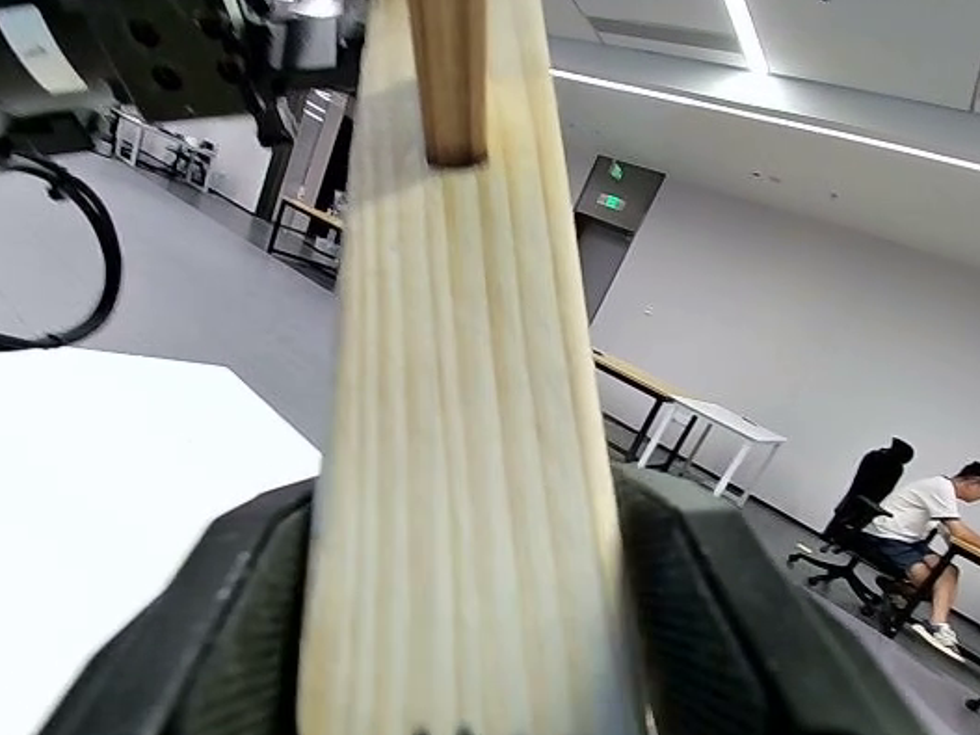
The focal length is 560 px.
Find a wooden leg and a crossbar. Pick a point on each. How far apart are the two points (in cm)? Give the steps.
Wooden leg: at (458, 397), depth ≈ 8.4 cm
Crossbar: at (445, 41), depth ≈ 8.2 cm
Difference in the image plane ≈ 5.2 cm
Depth difference = 8.4 - 8.2 = 0.2 cm
Total distance = sqrt(difference in the image plane^2 + depth difference^2) = sqrt(5.2^2 + 0.2^2) = 5.2 cm
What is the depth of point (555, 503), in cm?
7.8
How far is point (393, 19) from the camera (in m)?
0.119
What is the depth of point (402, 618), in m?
0.072
